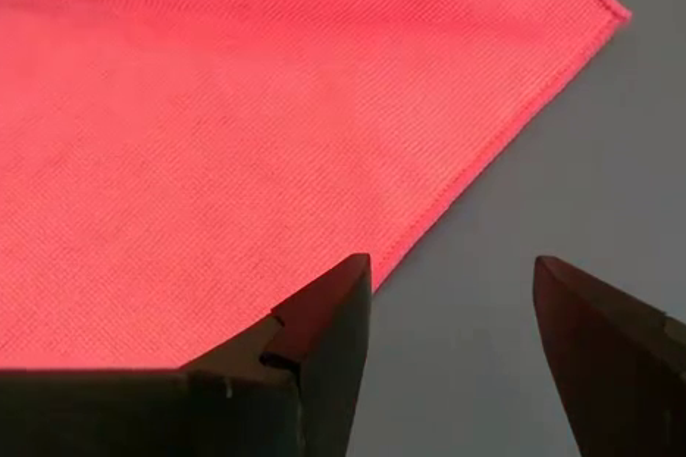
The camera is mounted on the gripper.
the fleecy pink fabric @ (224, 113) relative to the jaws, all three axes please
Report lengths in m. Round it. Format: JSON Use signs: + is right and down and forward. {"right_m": -0.08, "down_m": -0.02, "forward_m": 0.09}
